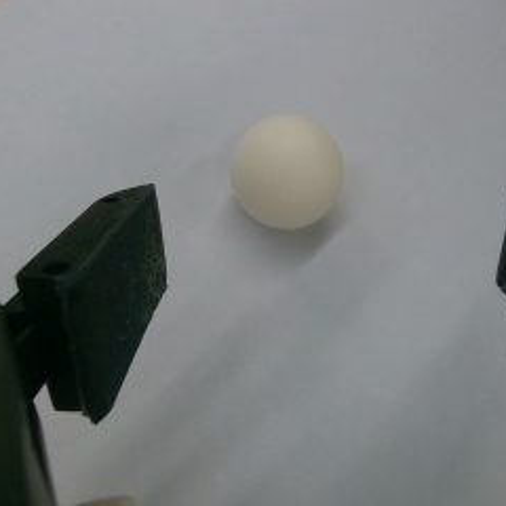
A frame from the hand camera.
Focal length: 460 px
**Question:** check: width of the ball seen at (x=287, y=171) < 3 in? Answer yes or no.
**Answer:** Yes.

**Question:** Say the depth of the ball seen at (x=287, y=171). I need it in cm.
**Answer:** 14.6 cm.

